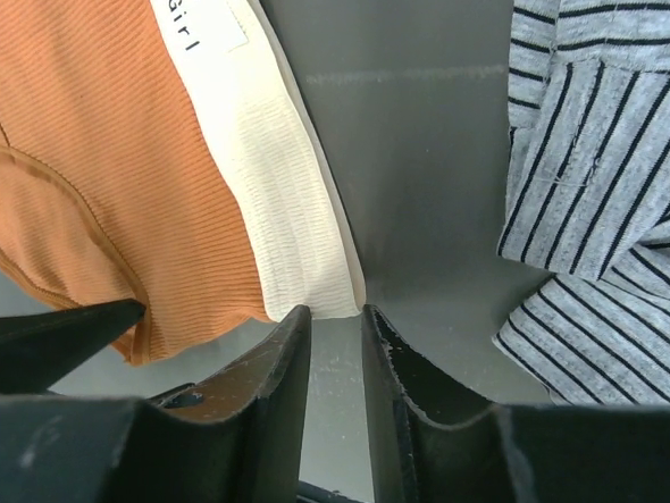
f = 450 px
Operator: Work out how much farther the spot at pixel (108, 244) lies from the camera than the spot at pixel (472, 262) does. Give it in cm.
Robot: 6.9 cm.
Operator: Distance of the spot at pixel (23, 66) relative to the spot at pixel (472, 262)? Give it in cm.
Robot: 19.7 cm.
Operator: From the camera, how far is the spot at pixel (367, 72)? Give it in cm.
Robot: 12.5 cm.
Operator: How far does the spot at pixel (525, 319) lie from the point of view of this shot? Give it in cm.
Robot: 12.7 cm.
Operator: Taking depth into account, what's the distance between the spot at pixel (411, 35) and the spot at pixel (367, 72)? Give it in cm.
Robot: 1.6 cm.
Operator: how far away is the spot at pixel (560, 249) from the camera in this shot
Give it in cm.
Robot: 10.6 cm.
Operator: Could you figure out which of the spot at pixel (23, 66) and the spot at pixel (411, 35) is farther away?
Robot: The spot at pixel (23, 66).
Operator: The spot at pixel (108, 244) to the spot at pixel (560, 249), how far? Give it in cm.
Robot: 18.4 cm.
